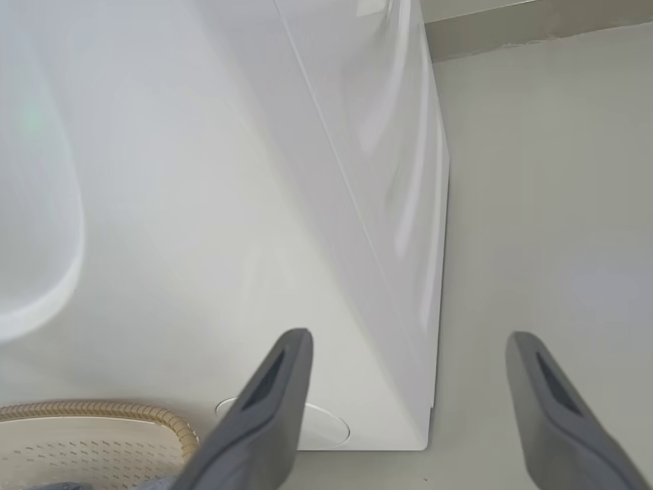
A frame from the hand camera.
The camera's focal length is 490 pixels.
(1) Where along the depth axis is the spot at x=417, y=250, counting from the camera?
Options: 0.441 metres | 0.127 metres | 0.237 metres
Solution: 0.441 metres
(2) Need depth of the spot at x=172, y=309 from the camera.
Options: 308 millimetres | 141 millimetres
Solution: 308 millimetres
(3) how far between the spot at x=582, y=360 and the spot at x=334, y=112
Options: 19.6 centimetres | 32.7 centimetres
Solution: 32.7 centimetres
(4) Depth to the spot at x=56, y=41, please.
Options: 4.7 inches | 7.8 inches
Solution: 7.8 inches
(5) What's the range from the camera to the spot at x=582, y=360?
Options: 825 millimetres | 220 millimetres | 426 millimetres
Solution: 426 millimetres
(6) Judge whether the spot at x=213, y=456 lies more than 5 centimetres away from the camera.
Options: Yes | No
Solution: Yes
